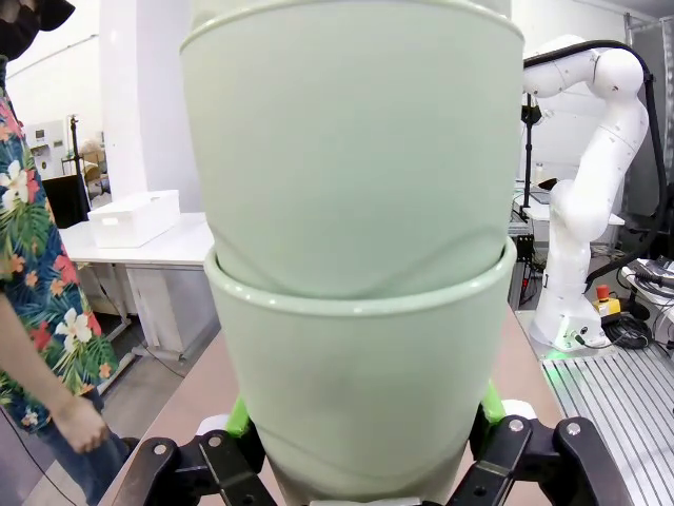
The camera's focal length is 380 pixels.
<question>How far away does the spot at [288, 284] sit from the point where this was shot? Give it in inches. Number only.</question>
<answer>3</answer>
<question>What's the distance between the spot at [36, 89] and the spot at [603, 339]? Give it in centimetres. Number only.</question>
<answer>411</answer>
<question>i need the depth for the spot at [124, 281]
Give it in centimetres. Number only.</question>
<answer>243</answer>
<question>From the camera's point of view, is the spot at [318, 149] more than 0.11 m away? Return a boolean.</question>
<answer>false</answer>
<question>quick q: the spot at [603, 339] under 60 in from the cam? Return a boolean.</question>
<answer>true</answer>
